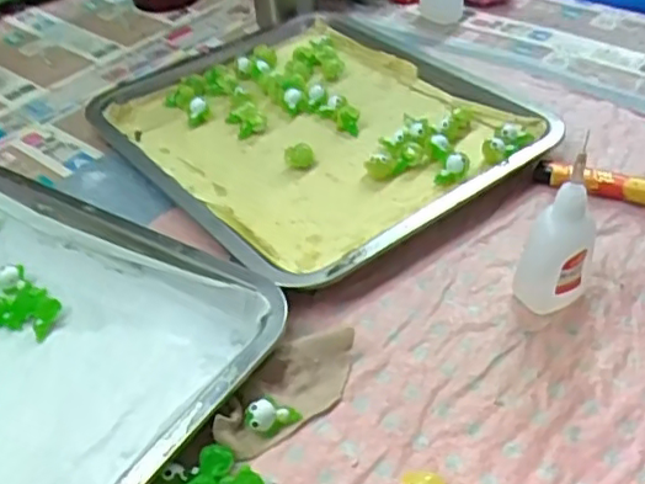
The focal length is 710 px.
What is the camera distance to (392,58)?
602 millimetres

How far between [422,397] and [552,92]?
308 mm

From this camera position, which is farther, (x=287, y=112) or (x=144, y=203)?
(x=287, y=112)

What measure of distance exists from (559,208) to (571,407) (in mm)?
101

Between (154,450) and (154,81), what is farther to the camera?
(154,81)

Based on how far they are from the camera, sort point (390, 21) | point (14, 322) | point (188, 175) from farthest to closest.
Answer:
1. point (390, 21)
2. point (188, 175)
3. point (14, 322)

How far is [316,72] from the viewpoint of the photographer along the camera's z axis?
0.619 metres

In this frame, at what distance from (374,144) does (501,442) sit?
0.260 m

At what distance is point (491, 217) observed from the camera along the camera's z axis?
46.4 centimetres

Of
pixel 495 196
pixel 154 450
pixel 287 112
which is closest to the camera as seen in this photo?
pixel 154 450

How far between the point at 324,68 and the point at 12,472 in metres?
0.408

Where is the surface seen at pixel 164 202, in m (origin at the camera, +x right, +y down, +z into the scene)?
(-0.110, -0.027, 0.496)

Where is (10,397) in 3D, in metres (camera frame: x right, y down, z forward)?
(-0.169, 0.084, 0.387)

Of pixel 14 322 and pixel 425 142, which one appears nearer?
pixel 14 322

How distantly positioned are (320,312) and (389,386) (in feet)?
0.220

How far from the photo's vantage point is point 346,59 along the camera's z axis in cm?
62.5

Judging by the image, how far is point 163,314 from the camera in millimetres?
420

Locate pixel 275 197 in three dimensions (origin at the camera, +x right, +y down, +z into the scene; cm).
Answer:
(-3.3, -3.1, 50.4)

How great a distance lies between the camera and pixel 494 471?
13.18 inches

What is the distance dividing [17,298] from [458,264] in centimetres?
26.7

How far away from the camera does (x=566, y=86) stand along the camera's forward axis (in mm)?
571

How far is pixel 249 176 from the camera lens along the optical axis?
0.525 meters

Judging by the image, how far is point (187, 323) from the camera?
1.356ft
